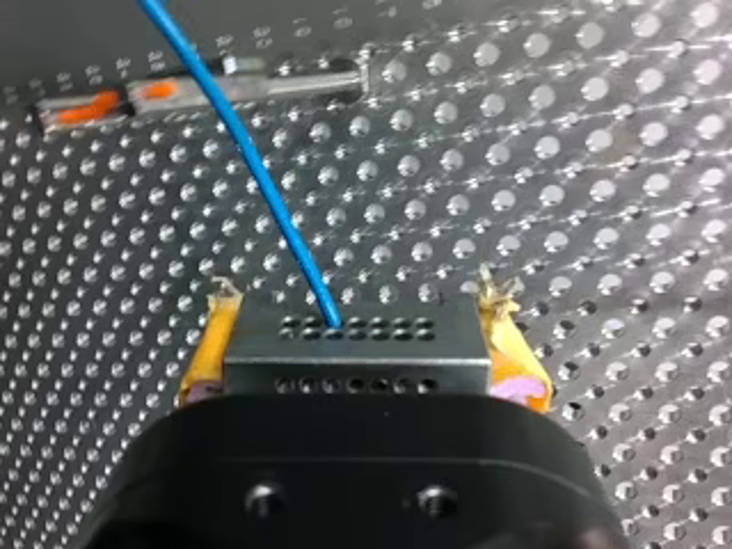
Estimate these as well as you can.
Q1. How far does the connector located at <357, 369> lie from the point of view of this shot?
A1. 11.0 cm

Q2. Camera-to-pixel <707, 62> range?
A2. 25.7 cm

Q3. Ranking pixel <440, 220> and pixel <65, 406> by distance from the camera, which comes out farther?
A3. Pixel <65, 406>

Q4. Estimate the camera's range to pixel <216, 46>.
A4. 32.4 cm

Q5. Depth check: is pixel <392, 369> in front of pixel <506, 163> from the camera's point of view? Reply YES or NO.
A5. YES

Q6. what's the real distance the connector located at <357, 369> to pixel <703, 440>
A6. 24.7 cm

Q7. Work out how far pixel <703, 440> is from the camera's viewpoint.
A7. 30.0 cm

